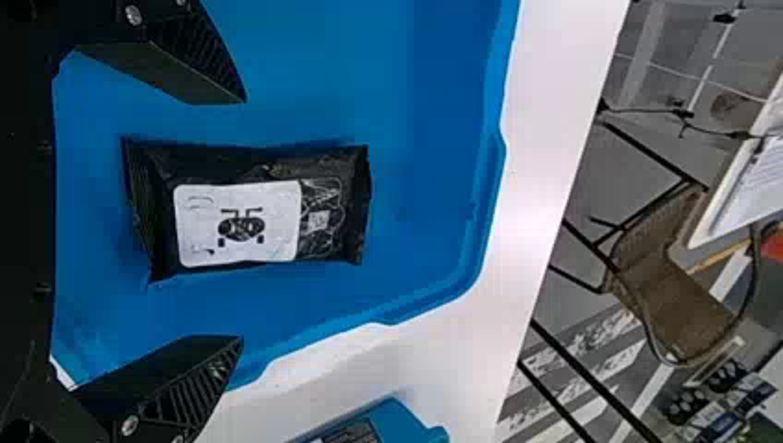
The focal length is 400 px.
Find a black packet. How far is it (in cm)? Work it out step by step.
Pixel: (240, 207)
Edges: (134, 210), (369, 191)
Span in pixels = sqrt((369 - 134)^2 + (210 - 191)^2) = 236 px
Actual span: about 13.5 cm
Distance = focal length * actual span / span in pixels = 400 * 13.5 / 236 = 22.9 cm
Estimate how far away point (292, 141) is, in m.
0.252
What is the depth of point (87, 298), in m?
0.224
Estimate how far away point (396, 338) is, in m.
0.423
